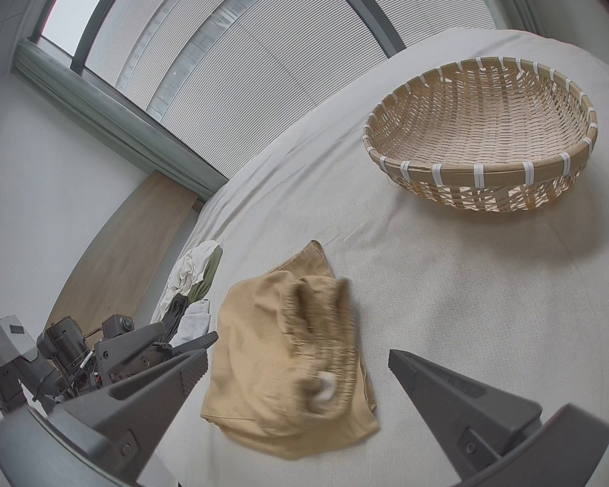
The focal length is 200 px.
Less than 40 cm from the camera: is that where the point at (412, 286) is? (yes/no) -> yes
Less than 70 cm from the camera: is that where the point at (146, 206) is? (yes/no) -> no
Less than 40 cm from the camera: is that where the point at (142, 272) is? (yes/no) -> no
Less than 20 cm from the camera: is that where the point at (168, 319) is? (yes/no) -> no
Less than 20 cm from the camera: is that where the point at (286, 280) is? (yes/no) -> no
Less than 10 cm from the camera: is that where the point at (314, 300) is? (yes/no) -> no
